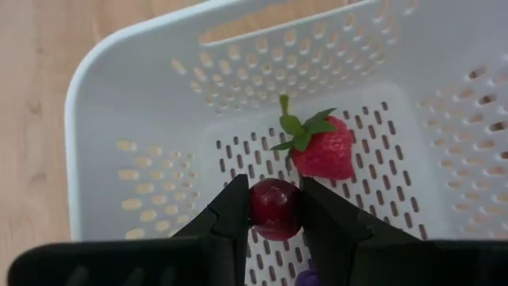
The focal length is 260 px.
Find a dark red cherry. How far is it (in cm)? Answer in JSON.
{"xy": [275, 208], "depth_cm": 8.7}
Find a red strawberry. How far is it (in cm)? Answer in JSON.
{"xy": [321, 149], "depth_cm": 11.4}
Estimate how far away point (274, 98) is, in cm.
12.9
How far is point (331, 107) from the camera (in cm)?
13.5
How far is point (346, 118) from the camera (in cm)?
13.8
